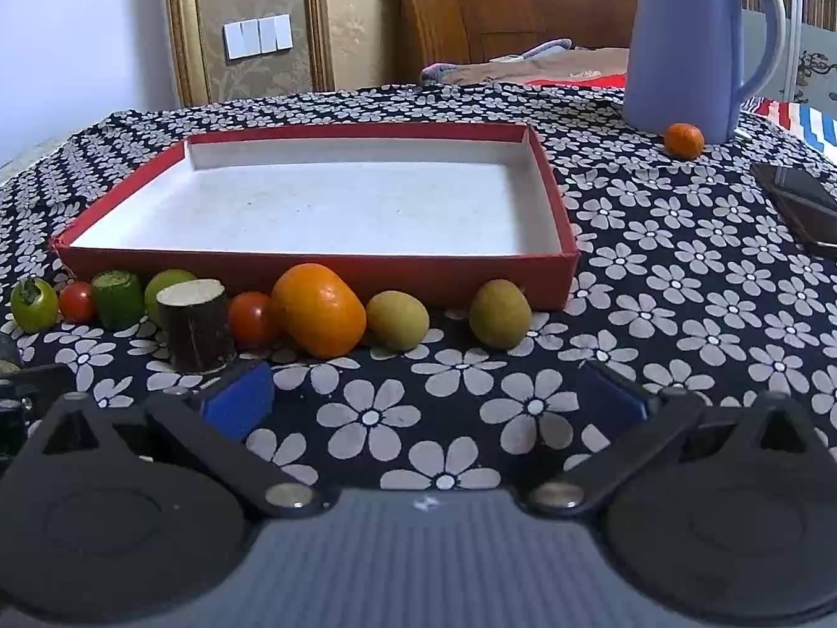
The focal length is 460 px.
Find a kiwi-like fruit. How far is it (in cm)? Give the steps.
Pixel: (498, 312)
Opposite edges: (485, 344), (515, 285)
Apparent size = sqrt((515 - 485)**2 + (344 - 285)**2) = 66 px
True size ~ 2.9 cm
Depth = focal length * true size / apparent size = 460 * 2.9 / 66 = 20.2 cm
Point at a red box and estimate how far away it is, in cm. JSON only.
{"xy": [429, 212], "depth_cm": 31.0}
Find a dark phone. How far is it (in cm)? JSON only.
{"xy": [817, 220], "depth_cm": 27.3}
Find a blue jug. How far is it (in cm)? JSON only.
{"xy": [684, 64], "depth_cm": 43.4}
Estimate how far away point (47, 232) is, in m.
0.328
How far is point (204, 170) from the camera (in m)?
0.397
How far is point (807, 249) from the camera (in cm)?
25.6
